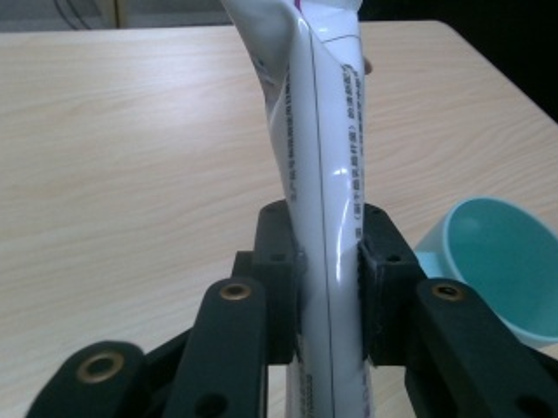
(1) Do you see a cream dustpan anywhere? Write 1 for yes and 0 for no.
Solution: 0
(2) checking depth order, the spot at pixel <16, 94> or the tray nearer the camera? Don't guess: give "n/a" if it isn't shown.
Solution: n/a
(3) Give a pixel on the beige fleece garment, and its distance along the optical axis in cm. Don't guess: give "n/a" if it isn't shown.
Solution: n/a
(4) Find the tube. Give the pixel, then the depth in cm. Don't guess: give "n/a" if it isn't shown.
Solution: <325, 216>, 8 cm
